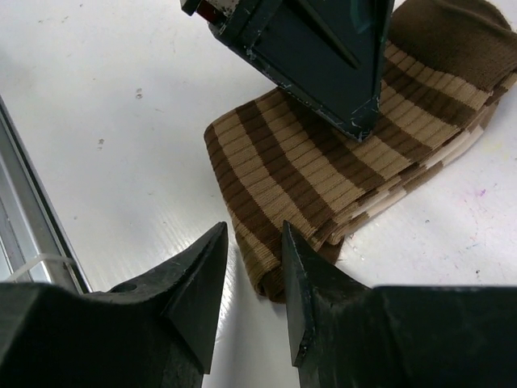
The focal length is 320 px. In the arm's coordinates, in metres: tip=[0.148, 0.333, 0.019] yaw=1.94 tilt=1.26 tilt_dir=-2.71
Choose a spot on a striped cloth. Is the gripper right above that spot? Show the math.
Striped cloth: pixel (283, 165)
Where the gripper would land: (253, 231)
Offset right in the picture ≈ 0.015 m
Offset up in the picture ≈ 0.032 m
Picture right, in the arm's axes = (cos(yaw), sin(yaw)) = (cos(1.94), sin(1.94)) = (-0.361, 0.933)
Picture up, in the arm's axes = (-sin(yaw), cos(yaw)) = (-0.933, -0.361)
Move = offset right × picture right + offset up × picture up = 0.015 × (-0.361, 0.933) + 0.032 × (-0.933, -0.361) = (-0.035, 0.002) m
New position = tip + move = (0.148, 0.333) + (-0.035, 0.002) = (0.113, 0.335) m
Distance to move = √((-0.035)² + 0.002²) = 0.035 m
Lined up (within 0.02 m)? 0.035 ≥ 0.02, so no
